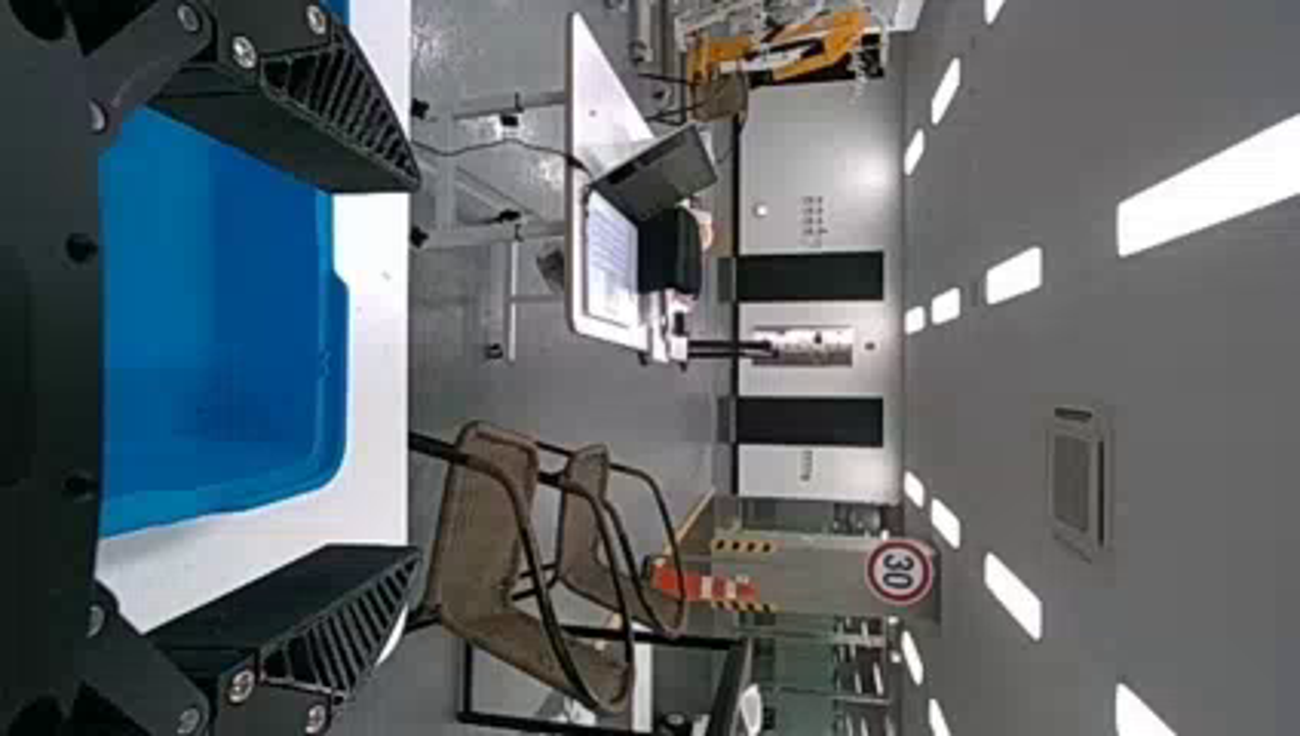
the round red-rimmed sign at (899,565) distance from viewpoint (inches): 183
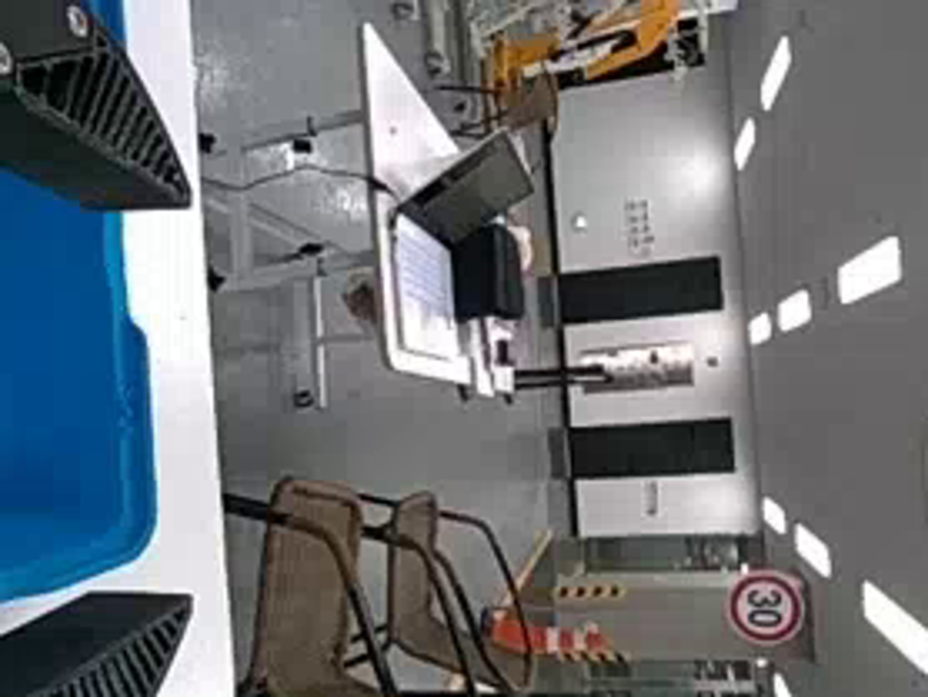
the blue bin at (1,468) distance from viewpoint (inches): 15
